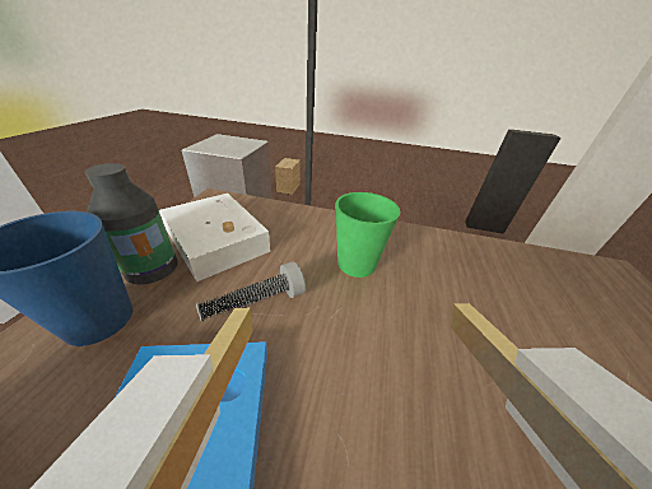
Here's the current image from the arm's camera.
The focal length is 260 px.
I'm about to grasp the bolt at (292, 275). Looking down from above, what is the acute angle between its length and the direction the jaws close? 30°
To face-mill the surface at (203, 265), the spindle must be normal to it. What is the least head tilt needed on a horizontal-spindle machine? 0°
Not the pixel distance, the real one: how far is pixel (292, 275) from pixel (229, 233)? 11 cm
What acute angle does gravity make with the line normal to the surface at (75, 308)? 83°
